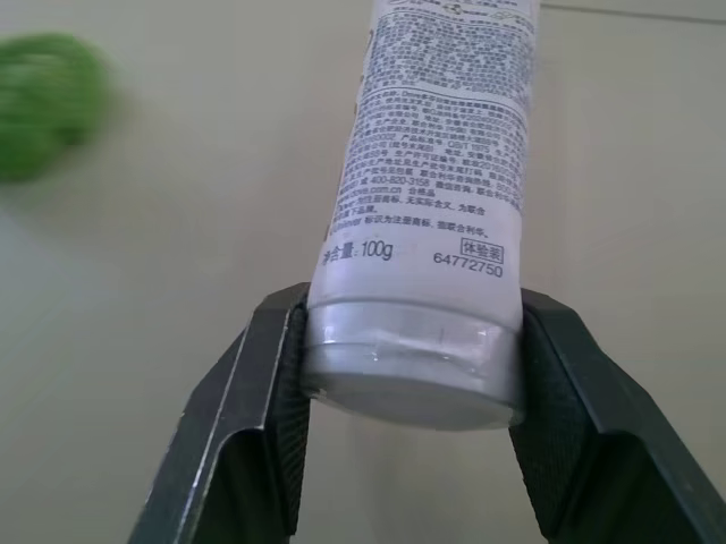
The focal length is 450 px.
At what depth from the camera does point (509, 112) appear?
0.100m

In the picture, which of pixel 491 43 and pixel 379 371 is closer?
pixel 379 371

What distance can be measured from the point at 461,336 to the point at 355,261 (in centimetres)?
2.2

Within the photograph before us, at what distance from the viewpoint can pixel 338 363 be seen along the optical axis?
7.1cm

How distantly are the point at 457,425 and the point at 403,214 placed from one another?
1.55 inches

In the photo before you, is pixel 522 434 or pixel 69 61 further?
pixel 69 61

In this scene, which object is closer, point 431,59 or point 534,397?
point 534,397

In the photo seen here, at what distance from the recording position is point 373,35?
114mm

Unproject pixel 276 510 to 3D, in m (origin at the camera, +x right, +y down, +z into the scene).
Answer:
(-0.012, 0.035, 0.065)

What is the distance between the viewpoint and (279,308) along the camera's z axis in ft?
0.261

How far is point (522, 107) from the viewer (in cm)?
10.4

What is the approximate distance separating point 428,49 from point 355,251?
56mm

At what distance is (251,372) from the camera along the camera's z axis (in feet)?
0.215

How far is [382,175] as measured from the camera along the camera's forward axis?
8.7 centimetres

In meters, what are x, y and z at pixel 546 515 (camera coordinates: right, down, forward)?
(0.029, 0.037, 0.068)

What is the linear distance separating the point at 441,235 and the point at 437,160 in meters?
0.017

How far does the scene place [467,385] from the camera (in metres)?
0.068

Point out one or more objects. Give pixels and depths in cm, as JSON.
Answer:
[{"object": "white tube", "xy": [437, 193], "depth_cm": 8.3}]
